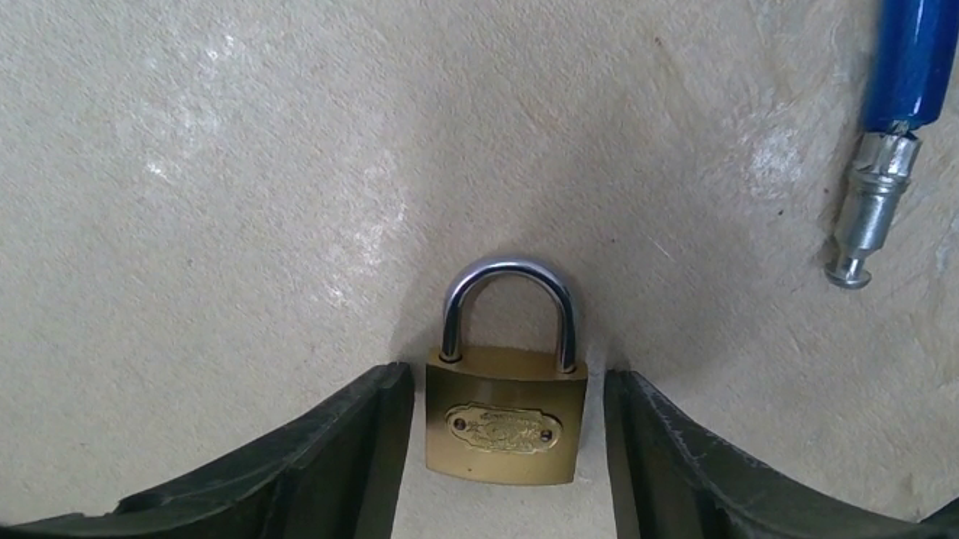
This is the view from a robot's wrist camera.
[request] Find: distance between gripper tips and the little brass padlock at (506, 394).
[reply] About 0.8 centimetres.
